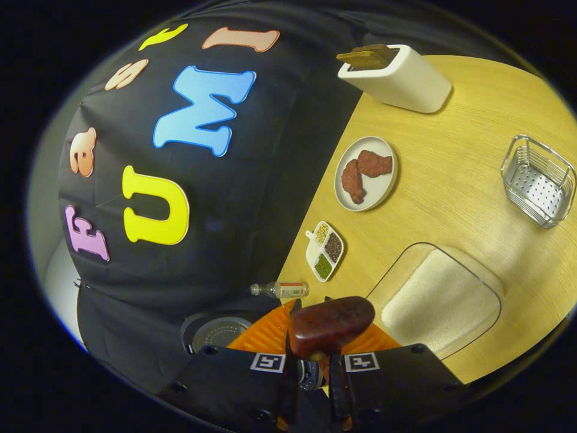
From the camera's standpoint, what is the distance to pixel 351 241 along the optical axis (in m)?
0.46

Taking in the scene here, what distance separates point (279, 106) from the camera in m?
0.58

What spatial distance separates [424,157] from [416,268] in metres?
0.24

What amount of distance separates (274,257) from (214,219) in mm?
321

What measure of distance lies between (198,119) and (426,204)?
2.354ft

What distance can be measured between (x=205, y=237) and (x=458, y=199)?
0.80 meters

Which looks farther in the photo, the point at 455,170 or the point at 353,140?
the point at 353,140

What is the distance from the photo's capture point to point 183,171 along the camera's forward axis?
23.83 inches

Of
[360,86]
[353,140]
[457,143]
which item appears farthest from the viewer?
[353,140]

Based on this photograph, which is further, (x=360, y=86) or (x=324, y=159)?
(x=324, y=159)

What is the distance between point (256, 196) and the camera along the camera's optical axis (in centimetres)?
71.1

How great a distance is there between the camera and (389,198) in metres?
0.37

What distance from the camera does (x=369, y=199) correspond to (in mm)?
416

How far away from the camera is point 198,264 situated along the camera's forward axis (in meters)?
0.75

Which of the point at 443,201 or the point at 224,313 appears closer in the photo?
the point at 443,201

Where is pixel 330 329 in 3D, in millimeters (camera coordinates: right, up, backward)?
(15, -50, -62)

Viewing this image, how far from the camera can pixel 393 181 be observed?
345 millimetres

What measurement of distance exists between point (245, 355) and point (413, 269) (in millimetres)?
329

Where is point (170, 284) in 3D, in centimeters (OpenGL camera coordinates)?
(-55.4, -34.4, -71.9)

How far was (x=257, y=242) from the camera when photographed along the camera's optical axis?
0.79 metres

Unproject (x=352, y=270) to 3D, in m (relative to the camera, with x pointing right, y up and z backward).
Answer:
(0.155, -0.152, -0.439)

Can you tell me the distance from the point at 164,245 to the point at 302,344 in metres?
0.83

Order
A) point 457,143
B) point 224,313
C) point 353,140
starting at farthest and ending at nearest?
point 353,140, point 224,313, point 457,143
